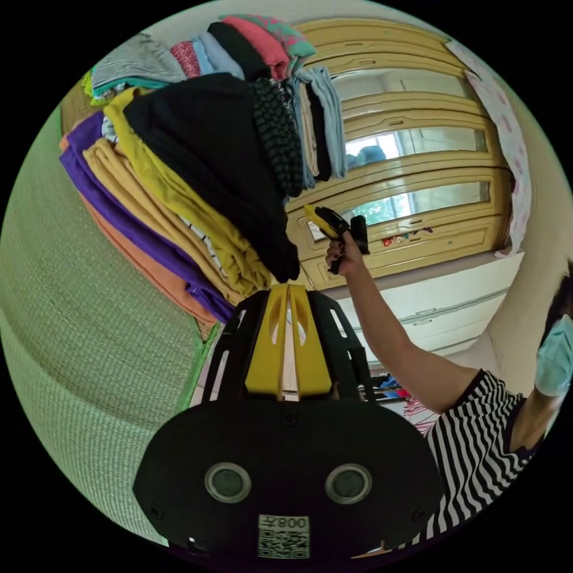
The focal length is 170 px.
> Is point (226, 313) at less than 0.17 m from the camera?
no
